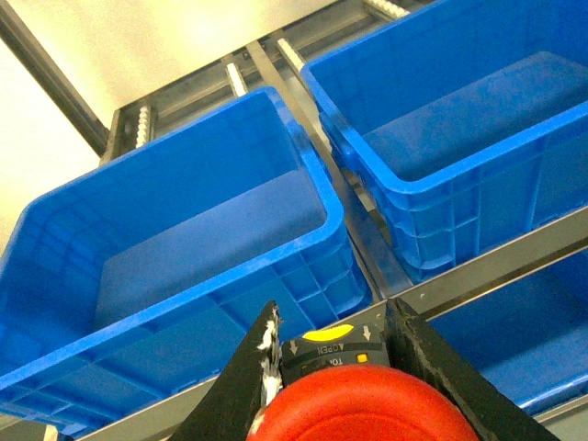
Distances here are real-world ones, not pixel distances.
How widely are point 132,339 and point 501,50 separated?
673 millimetres

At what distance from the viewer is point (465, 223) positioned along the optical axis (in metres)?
0.362

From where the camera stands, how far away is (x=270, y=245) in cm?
54.8

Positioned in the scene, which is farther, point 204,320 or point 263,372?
point 204,320

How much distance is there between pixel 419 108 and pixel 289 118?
11.21 inches

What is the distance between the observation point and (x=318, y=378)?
6.9 cm

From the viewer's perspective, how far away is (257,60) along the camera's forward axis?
968mm

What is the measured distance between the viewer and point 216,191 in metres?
0.620

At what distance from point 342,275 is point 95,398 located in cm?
29.1

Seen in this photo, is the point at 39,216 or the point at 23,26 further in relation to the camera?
the point at 23,26

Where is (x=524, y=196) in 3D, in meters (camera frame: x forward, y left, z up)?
(0.363, -0.217, 0.035)

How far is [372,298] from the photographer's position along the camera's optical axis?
1.402 feet

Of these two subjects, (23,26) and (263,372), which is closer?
(263,372)

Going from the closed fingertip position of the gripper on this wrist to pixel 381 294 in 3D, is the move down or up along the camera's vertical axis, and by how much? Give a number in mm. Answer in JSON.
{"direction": "down", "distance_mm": 49}

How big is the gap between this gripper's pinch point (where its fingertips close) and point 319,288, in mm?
267

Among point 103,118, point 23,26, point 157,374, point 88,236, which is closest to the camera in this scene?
point 157,374

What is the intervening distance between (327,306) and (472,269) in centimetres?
17.0

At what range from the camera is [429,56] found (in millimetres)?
571

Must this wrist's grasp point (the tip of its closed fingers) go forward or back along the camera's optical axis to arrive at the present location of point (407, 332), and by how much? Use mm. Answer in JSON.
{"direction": "back", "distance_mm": 21}

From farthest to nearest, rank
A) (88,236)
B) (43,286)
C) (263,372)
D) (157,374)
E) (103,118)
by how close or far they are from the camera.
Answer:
(103,118), (88,236), (43,286), (157,374), (263,372)

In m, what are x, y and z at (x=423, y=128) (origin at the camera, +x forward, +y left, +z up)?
(0.602, -0.194, 0.168)

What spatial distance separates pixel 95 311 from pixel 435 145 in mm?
590

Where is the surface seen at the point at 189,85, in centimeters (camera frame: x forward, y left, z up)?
(107.8, 33.3, 42.6)

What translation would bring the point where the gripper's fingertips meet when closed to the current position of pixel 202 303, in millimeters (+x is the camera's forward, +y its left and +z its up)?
(226, 98, -41)

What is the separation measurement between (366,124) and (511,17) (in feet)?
0.877

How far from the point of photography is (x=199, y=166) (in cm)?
58.1

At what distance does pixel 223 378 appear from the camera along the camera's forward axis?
0.068 metres
